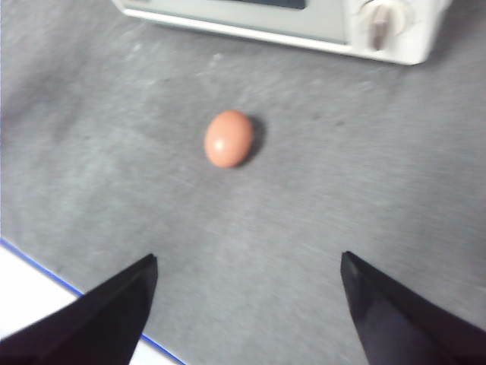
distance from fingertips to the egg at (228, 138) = 0.208 meters
